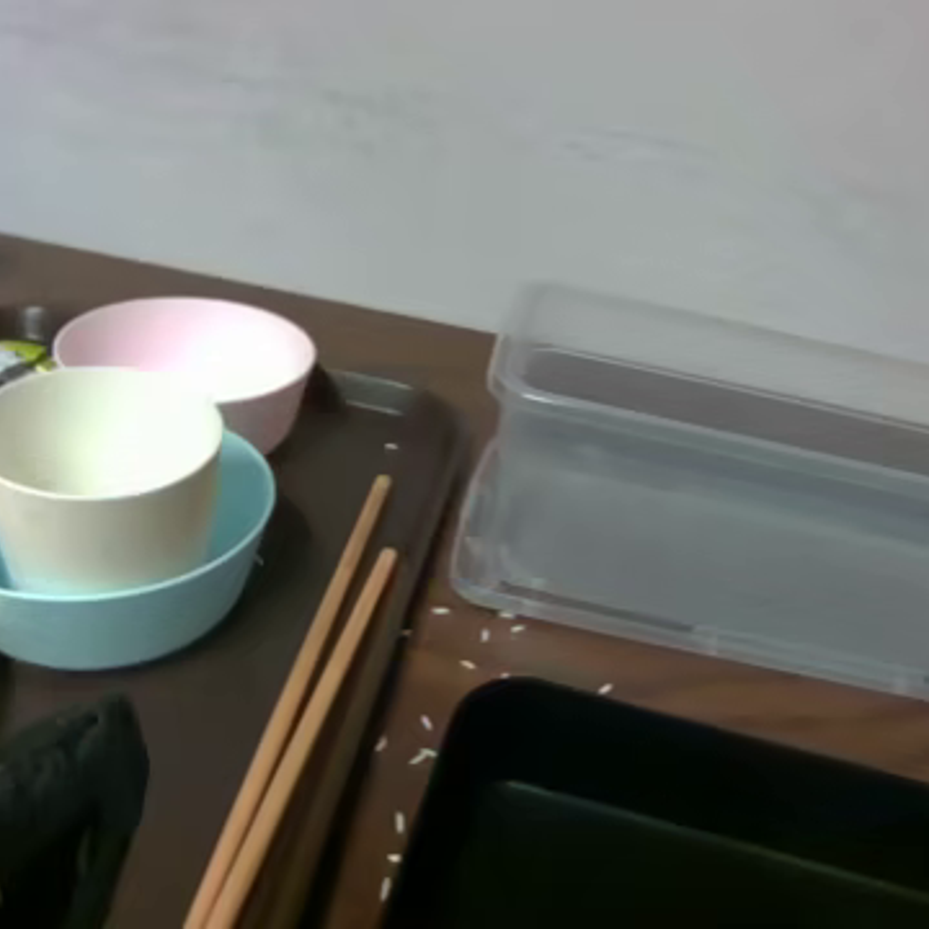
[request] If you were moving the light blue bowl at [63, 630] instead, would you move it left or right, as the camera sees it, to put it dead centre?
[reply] right
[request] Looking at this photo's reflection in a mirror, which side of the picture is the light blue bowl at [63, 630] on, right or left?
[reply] right
